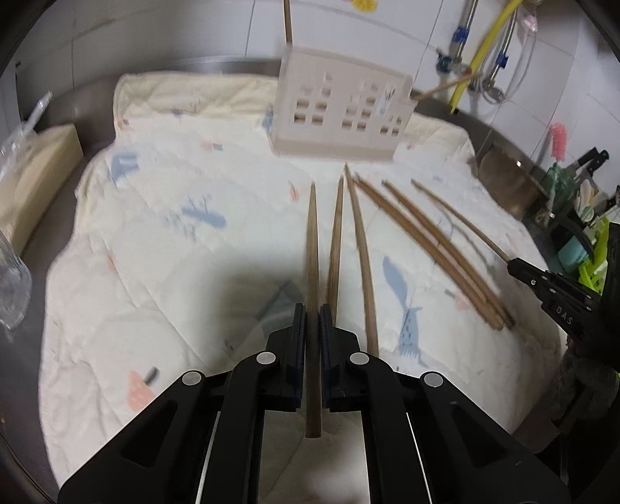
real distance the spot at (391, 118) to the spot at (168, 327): 13.6 inches
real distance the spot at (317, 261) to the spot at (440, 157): 16.5 inches
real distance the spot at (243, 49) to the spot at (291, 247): 13.3 inches
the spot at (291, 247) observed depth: 7.9 inches
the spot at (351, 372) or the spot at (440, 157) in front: The spot at (351, 372)
